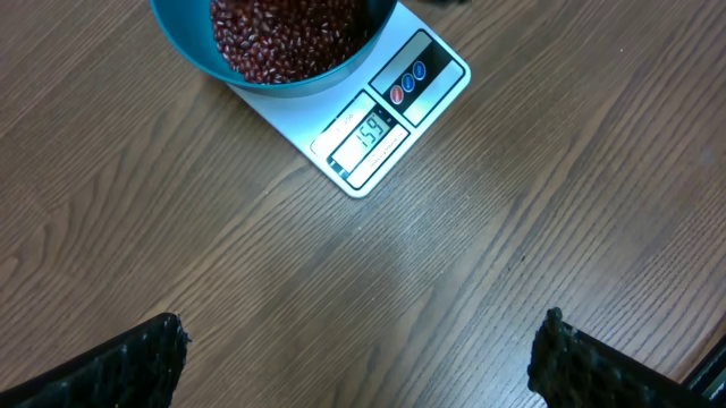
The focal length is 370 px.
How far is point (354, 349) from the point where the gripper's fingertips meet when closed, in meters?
0.24

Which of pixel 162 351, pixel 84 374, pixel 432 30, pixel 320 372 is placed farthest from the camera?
pixel 432 30

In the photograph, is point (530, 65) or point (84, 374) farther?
point (530, 65)

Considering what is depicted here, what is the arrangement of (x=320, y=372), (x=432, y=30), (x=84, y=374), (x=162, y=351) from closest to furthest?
(x=84, y=374) → (x=162, y=351) → (x=320, y=372) → (x=432, y=30)

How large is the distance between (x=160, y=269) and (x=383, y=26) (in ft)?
0.89

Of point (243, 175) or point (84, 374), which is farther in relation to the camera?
point (243, 175)

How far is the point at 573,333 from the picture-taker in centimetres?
8.1

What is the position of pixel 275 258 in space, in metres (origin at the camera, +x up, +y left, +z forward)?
(-0.047, 0.079, 0.321)

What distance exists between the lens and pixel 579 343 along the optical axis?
7.8cm

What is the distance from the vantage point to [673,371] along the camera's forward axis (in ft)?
1.02

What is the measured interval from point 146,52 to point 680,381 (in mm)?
556

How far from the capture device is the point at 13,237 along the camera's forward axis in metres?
0.33

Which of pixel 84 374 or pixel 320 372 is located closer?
pixel 84 374

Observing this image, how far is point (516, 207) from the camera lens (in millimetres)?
323

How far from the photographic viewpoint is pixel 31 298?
0.32 m

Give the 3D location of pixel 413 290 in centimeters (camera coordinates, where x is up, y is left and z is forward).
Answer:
(-7.4, -4.1, 31.8)

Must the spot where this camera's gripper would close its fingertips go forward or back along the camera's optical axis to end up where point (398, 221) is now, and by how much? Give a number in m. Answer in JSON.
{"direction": "forward", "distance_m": 0.227}

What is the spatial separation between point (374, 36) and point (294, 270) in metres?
0.20

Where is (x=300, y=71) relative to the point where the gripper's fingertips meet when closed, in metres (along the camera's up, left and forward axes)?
(0.134, 0.048, 0.181)

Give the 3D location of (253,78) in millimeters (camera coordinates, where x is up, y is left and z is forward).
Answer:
(96, 86, 280)

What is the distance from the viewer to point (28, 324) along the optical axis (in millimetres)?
319

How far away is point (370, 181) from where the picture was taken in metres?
0.31

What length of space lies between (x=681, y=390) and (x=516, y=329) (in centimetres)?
27.7

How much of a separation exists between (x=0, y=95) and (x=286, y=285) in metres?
0.32

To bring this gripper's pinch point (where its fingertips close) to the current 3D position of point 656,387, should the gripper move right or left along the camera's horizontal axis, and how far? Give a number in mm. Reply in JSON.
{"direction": "right", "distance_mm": 49}

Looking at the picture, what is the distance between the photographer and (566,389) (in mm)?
82

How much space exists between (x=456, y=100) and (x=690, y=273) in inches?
10.00
